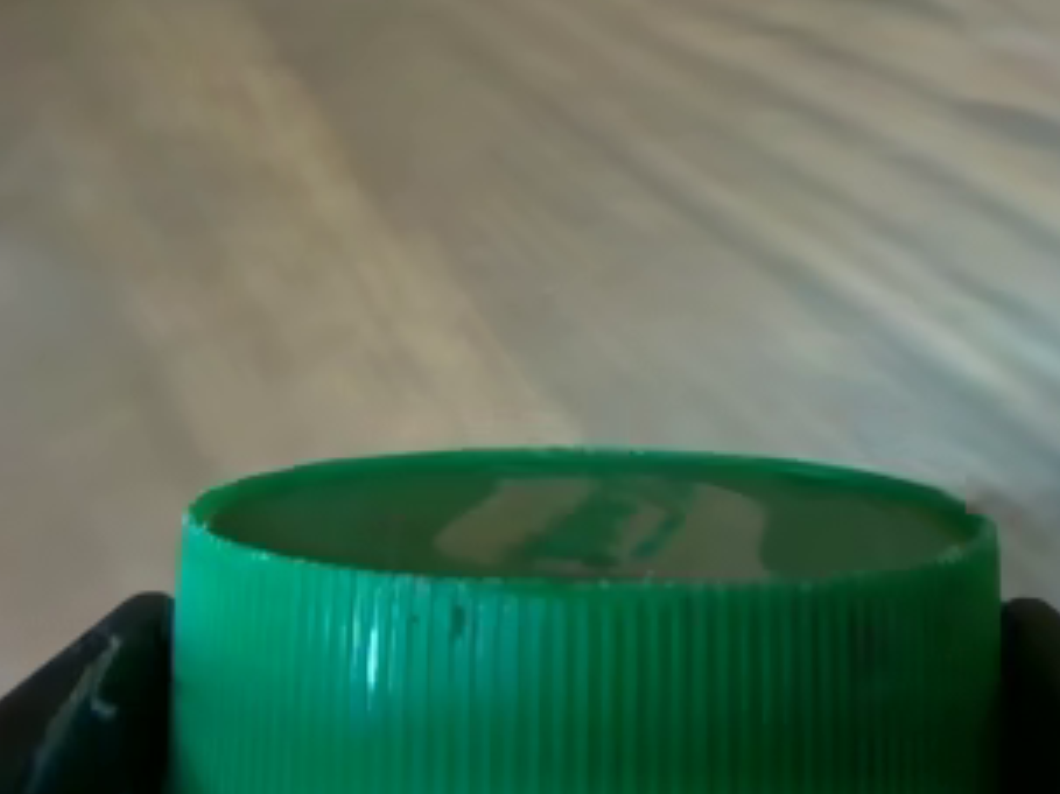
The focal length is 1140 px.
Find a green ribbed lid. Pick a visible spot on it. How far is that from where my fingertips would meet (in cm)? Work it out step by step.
Where the fingertips would meet: pixel (617, 660), depth ≈ 9.5 cm
Green ribbed lid: pixel (554, 662), depth ≈ 6.5 cm
Ahead = object depth - fingertip depth = 6.5 - 9.5 = -3.0 cm
Right of the fingertips ≈ -0.4 cm
Down from the fingertips ≈ -1.1 cm
Distance = √(ahead² + right² + down²) = √((-3.0)² + (-0.4)² + (-1.1)²) = 3.2 cm
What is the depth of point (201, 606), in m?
0.079
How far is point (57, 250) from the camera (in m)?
0.308
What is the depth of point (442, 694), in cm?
6.6
